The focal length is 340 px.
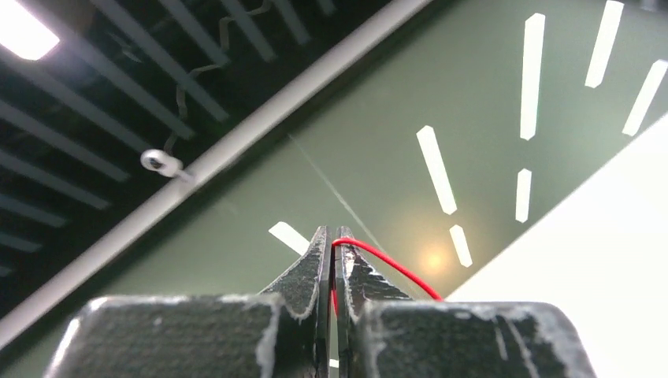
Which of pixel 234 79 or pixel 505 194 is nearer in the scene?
pixel 505 194

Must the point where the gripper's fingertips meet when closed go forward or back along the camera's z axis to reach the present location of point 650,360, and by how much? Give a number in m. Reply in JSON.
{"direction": "forward", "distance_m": 0.399}

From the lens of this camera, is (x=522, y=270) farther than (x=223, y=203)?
No

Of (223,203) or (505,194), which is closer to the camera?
(505,194)

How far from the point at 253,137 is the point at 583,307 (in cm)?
118.4

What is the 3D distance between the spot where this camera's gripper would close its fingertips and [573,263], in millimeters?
689

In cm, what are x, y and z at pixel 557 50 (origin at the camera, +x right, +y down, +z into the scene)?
(76.9, -49.2, 118.7)

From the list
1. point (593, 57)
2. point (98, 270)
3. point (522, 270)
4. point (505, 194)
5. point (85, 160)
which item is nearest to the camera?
point (522, 270)

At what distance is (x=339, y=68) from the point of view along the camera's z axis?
1392mm

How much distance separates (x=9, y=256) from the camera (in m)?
1.280

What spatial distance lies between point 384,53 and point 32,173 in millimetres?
1399

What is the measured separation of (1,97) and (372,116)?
1193 millimetres

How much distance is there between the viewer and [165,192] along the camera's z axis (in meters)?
1.412

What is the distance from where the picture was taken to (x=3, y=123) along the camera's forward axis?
1063mm

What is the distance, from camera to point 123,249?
135.6 cm

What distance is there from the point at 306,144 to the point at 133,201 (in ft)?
2.500

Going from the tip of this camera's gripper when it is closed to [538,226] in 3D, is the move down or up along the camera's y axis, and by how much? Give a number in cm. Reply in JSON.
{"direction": "down", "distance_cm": 5.7}

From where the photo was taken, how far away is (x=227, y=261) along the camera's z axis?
1.277 m

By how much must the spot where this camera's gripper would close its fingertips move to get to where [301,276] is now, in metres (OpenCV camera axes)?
(-0.008, 0.005, -0.057)

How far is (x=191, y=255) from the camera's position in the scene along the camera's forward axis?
4.353 feet

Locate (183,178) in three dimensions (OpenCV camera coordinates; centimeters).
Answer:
(-63.1, -4.8, 137.6)

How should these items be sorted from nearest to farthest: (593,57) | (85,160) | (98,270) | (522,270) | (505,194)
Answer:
(522,270) → (505,194) → (593,57) → (85,160) → (98,270)

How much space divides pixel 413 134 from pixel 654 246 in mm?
771

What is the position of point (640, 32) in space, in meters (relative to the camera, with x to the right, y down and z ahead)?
(0.985, -0.515, 1.102)

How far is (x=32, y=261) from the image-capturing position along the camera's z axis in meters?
1.328

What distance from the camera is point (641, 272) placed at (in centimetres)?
60.4

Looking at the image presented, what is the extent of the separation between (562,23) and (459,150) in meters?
0.616
